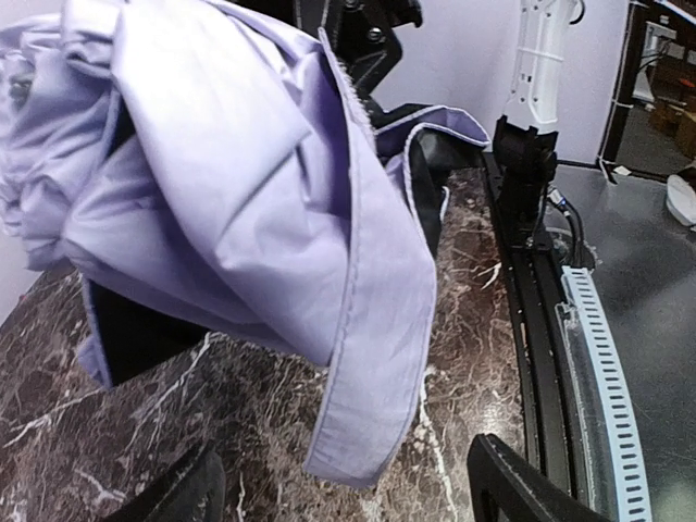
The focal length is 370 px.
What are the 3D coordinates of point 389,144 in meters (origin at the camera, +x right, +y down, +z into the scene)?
(0.017, -0.040, 0.122)

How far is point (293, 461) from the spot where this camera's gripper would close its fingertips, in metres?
0.23

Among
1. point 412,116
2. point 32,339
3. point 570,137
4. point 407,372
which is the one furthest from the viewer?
point 570,137

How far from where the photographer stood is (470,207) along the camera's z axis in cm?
54.6

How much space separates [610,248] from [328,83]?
554 mm

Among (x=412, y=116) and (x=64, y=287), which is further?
(x=64, y=287)

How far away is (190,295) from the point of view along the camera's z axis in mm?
67

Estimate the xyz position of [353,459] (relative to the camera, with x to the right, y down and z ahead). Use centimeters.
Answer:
(0.4, 5.0, 8.5)

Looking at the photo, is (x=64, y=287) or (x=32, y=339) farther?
(x=64, y=287)

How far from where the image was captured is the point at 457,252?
1.542ft

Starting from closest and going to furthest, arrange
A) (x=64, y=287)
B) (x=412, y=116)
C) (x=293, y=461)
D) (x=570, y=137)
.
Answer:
(x=412, y=116) → (x=293, y=461) → (x=64, y=287) → (x=570, y=137)

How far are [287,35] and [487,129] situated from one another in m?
0.68

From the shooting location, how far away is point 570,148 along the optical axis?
2.118 feet

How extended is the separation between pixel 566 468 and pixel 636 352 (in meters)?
0.17

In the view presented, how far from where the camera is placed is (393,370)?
9.1cm

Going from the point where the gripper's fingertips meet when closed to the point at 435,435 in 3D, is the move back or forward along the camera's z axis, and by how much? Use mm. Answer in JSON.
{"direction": "forward", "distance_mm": 201}

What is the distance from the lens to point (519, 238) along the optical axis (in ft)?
1.54

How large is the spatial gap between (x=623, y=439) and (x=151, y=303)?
39.2 cm

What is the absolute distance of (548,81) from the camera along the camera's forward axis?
0.36m

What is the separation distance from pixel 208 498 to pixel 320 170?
88 mm

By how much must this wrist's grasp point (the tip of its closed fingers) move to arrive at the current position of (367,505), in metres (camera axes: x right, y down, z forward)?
(0.020, 0.138, 0.160)

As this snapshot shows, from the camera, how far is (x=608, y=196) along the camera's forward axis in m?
0.56

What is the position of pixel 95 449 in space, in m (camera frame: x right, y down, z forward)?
(-0.242, 0.186, 0.284)

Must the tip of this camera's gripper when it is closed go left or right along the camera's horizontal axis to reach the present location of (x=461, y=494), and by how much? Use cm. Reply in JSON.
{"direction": "right", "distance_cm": 9.7}

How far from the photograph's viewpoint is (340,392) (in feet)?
0.28

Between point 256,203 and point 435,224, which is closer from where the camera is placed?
point 256,203

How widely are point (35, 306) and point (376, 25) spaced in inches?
23.32
